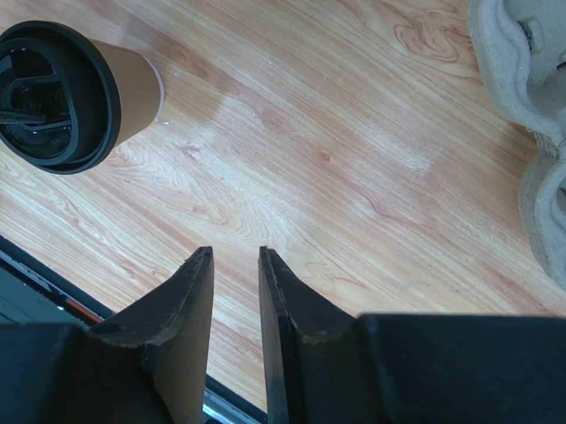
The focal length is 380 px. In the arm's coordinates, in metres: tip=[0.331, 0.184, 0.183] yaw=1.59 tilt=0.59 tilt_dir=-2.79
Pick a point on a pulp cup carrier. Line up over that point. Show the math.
Pulp cup carrier: at (563, 132)
Going straight down, the gripper lands at: (283, 165)
Gap right in the image ≈ 0.156 m
Gap up in the image ≈ 0.036 m
Image right, in the arm's axes = (cos(yaw), sin(yaw)) = (cos(1.59), sin(1.59)) = (-0.019, 1.000)
Image up, in the arm's axes = (-sin(yaw), cos(yaw)) = (-1.000, -0.019)
Move = gap right * image right + gap up * image up = 0.156 * (-0.019, 1.000) + 0.036 * (-1.000, -0.019) = (-0.039, 0.155) m
Target = tip + move = (0.331, 0.184) + (-0.039, 0.155) = (0.292, 0.339) m
Length of the move = sqrt((-0.039)^2 + 0.155^2) = 0.160 m
Lined up already (within 0.02 m)? 0.160 >= 0.02, so no
